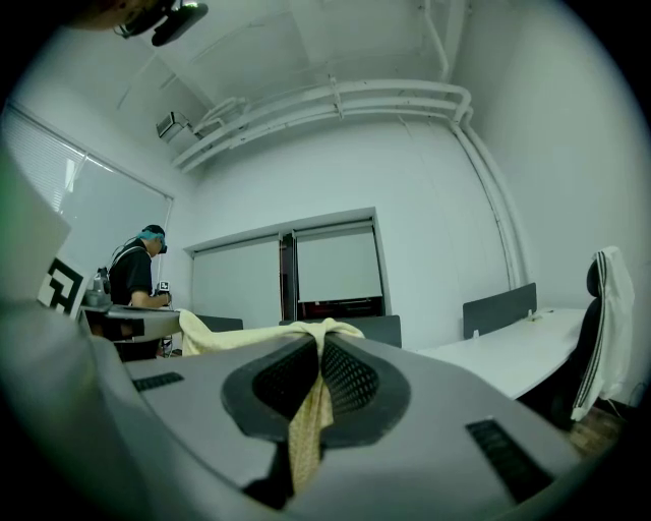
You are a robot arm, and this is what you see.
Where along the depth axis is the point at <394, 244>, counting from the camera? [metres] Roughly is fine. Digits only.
1.01
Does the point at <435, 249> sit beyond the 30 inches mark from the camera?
yes
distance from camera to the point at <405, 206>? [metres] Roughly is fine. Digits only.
1.05
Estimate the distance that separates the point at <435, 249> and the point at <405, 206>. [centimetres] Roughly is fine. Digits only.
39
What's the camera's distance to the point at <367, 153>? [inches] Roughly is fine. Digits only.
47
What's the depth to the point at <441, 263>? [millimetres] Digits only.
922
